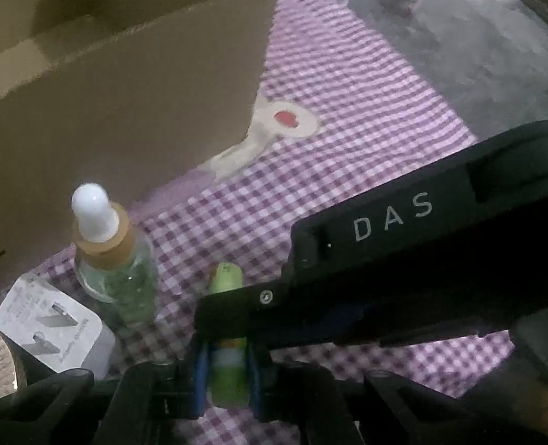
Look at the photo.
Where in the image do you see a dropper bottle, and how far from the camera (in centimetres)? Format: JSON
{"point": [115, 271], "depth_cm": 12.3}
How far from the spot at (186, 278) is the spot at (134, 438)? Answer in centimetres. Format: JSON
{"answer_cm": 13.0}
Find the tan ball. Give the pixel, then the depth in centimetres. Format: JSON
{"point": null, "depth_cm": null}
Give the pixel coordinates of a green tube. Format: JSON
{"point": [229, 384]}
